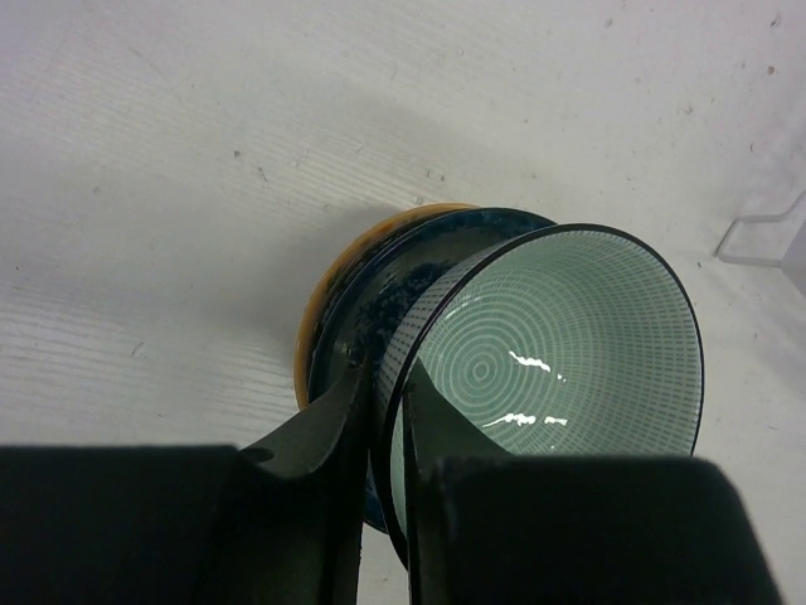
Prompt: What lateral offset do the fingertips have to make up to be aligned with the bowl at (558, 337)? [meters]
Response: Right by 0.061 meters

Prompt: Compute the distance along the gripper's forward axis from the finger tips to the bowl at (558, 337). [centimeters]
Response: Roughly 2.8 centimeters

